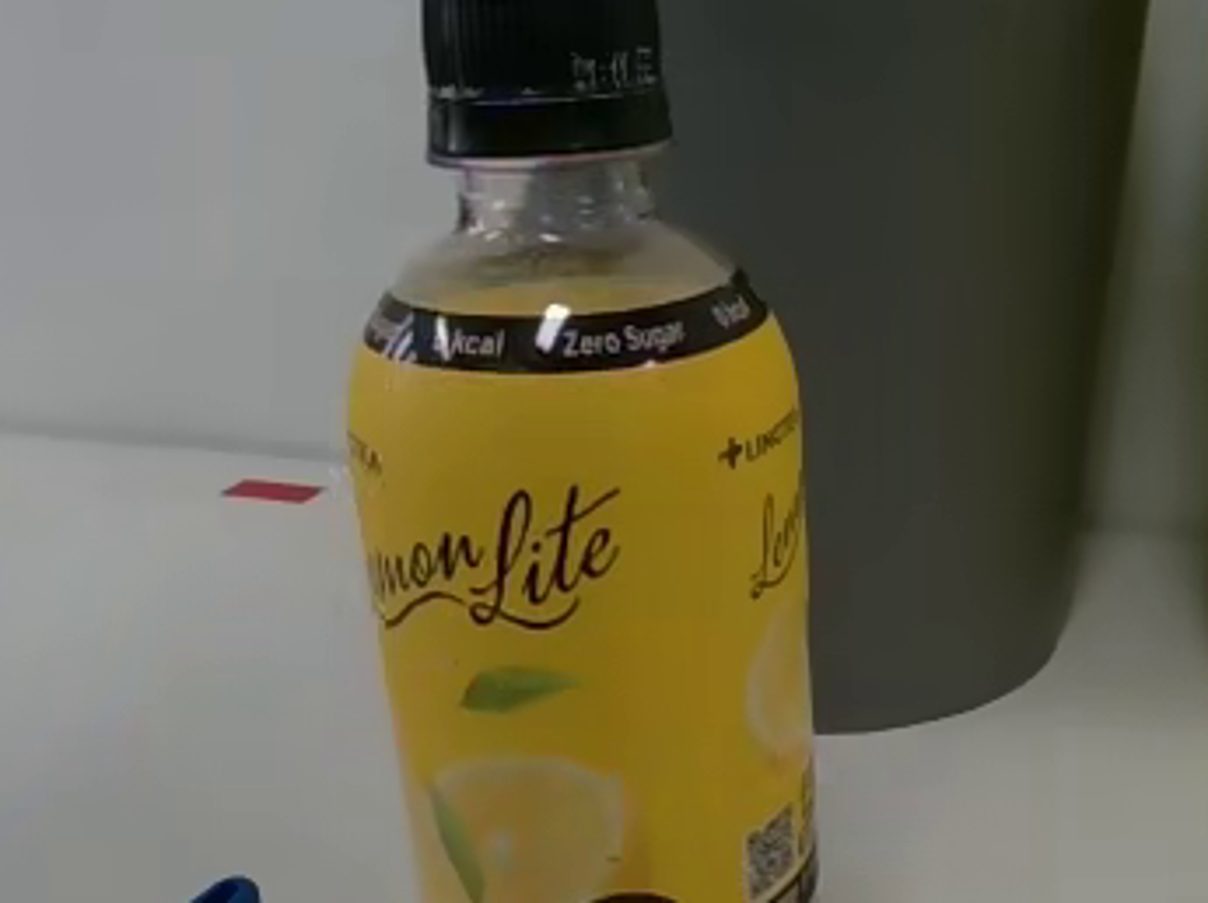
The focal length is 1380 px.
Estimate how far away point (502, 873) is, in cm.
18.5
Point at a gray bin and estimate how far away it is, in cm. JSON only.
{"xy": [926, 134], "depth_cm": 32.0}
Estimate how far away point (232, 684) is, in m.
0.436
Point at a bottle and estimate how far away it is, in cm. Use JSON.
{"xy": [582, 509], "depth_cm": 16.5}
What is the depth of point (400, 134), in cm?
56.5
